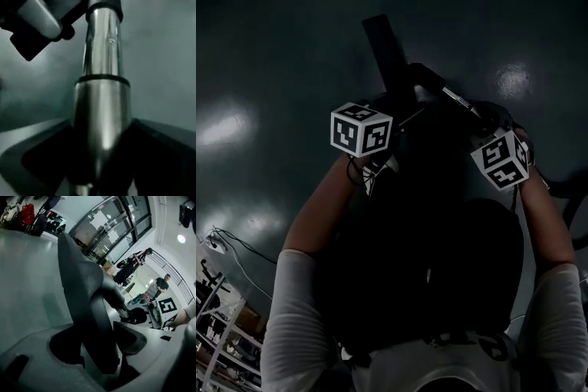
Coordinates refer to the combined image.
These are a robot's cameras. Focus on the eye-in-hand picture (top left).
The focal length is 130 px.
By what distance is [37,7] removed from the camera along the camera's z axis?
0.377 feet

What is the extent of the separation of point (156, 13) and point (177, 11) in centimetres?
15.1

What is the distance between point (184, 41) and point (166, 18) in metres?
0.16

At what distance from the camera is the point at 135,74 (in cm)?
31.0

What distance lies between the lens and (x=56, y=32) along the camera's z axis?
0.13 m

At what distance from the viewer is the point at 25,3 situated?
11.1cm

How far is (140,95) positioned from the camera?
0.28 metres

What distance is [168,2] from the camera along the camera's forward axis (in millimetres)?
548

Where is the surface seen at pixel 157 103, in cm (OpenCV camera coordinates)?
(12.5, 1.7, 27.3)

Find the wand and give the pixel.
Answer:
(101, 60)

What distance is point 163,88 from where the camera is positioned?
11.32 inches

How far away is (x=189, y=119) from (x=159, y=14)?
468 millimetres

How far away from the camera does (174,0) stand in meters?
0.57

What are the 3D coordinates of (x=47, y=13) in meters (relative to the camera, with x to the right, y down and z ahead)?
(-0.059, -0.091, 0.121)
